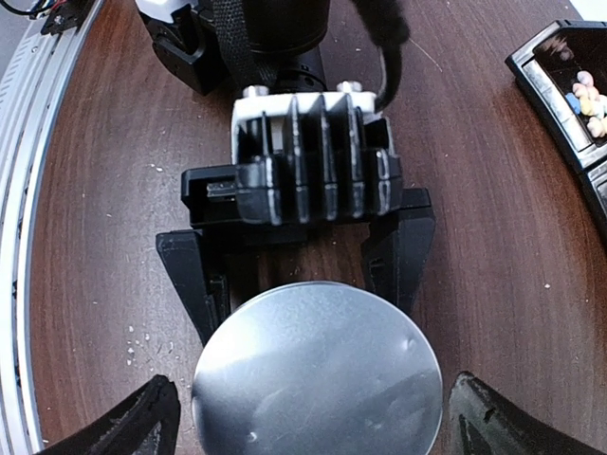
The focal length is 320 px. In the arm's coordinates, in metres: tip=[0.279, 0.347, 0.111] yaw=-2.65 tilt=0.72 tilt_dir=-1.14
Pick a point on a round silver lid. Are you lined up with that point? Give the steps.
Round silver lid: pixel (317, 369)
Going straight down, the gripper lands at: (313, 397)
Gap right in the picture ≈ 0.001 m
Gap up in the picture ≈ 0.010 m
Picture right, in the arm's axes = (cos(yaw), sin(yaw)) = (cos(-2.65), sin(-2.65)) = (-0.882, -0.472)
Picture up, in the arm's axes = (-sin(yaw), cos(yaw)) = (0.472, -0.882)
Move = gap right × picture right + gap up × picture up = 0.001 × (-0.882, -0.472) + 0.010 × (0.472, -0.882) = (0.004, -0.009) m
Target = tip + move = (0.279, 0.347) + (0.004, -0.009) = (0.283, 0.338) m
Length of the move = √(0.004² + (-0.009)²) = 0.010 m
Lined up (within 0.02 m)? 0.010 < 0.02, so yes
